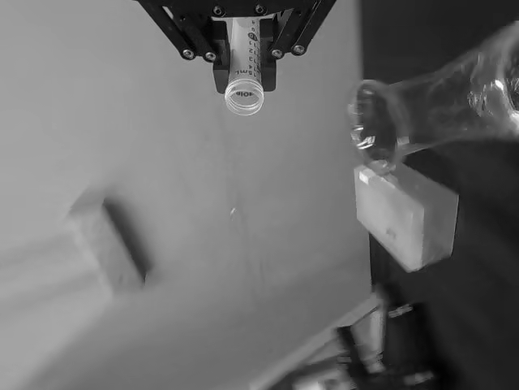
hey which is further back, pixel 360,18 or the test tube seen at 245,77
pixel 360,18
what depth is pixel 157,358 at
1.011 meters
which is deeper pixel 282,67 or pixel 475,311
pixel 282,67
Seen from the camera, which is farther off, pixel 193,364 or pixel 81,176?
pixel 193,364
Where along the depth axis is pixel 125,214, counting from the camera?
0.792 meters
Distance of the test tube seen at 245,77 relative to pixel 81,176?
0.709 meters
